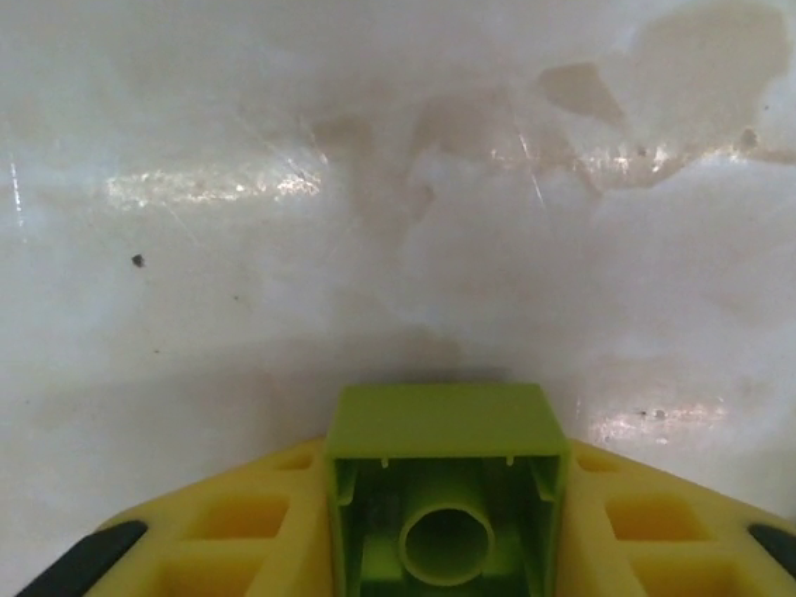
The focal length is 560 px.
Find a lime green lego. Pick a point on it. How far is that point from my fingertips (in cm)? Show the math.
Where the fingertips would meet: at (445, 466), depth: about 9.4 cm
Lime green lego: at (447, 471), depth: about 7.9 cm
Ahead = object depth - fingertip depth = 7.9 - 9.4 = -1.5 cm
Right of the fingertips: about 0.0 cm
Down from the fingertips: about -0.5 cm
Straight-line distance = sqrt(ahead^2 + right^2 + down^2) = sqrt((-1.5)^2 + 0.0^2 + (-0.5)^2) = 1.6 cm
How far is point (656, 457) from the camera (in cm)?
10.0
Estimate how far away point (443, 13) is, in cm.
8.1
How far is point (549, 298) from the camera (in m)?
0.092
